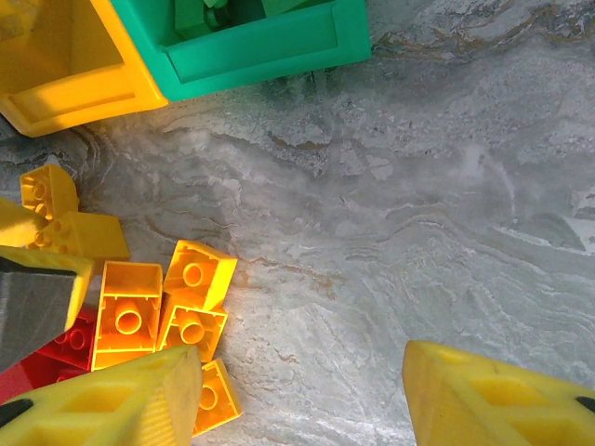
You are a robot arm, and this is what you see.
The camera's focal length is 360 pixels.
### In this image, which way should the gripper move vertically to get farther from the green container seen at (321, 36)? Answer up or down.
Down

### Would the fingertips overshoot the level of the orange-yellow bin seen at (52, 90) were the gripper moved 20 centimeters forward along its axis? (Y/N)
Y

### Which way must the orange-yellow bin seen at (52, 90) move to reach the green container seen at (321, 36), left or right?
Right

